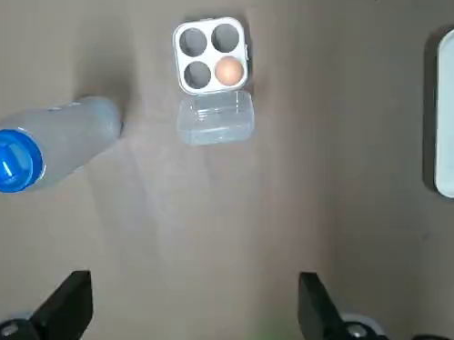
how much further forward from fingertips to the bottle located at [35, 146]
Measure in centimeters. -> 19.1 cm
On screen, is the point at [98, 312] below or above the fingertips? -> below
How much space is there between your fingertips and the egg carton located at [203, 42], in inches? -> 16.8 in
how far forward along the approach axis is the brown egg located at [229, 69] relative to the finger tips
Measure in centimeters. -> 35.6 cm
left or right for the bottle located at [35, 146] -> left
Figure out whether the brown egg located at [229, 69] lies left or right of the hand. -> right
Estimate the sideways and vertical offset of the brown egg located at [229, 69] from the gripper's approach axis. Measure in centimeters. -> 2.1 cm right, then 13.7 cm up
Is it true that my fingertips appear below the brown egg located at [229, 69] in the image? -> yes
